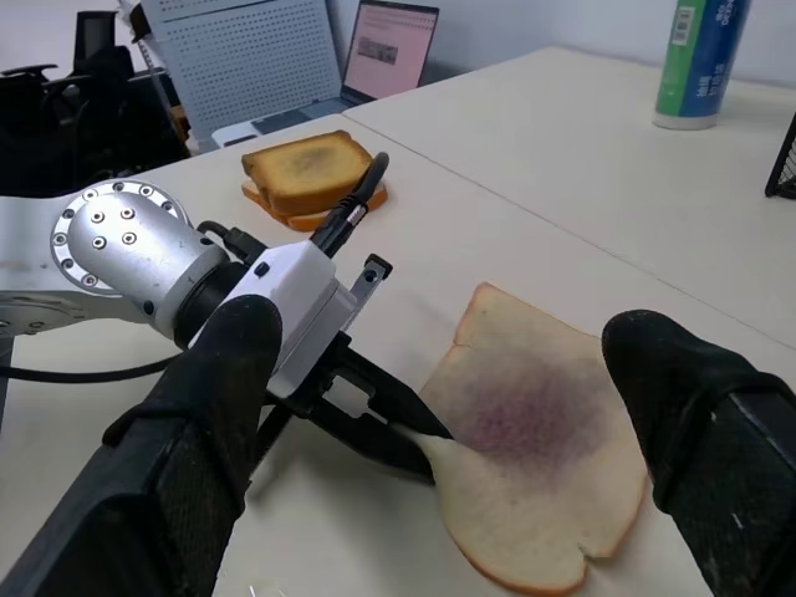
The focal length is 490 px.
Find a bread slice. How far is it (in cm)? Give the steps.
Pixel: (536, 468)
Edges: (420, 390), (639, 509)
Size in the image = sqrt((639 - 420)^2 + (509 - 390)^2) = 249 px
Physical size: about 10.9 cm
Distance = focal length * physical size / size in the image = 490 * 10.9 / 249 = 21.4 cm
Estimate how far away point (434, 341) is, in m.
0.294
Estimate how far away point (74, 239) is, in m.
0.210
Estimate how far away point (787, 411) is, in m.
0.063
